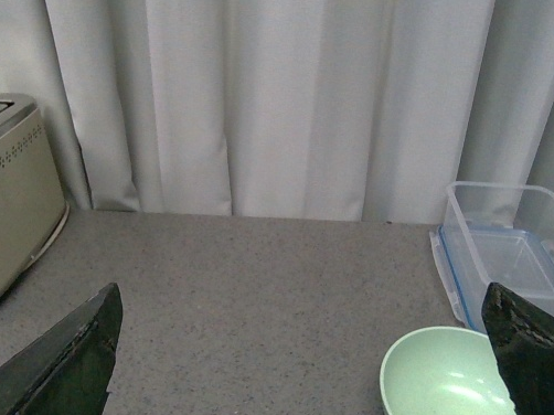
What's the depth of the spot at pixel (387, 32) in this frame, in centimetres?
53.0
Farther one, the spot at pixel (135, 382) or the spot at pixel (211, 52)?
spot at pixel (211, 52)
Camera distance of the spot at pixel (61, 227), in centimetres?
61.9
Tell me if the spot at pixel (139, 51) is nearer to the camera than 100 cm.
Yes.
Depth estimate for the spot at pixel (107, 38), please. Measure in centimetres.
52.1
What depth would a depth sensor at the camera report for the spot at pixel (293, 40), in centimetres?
51.8
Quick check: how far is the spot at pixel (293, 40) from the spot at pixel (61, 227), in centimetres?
41.4
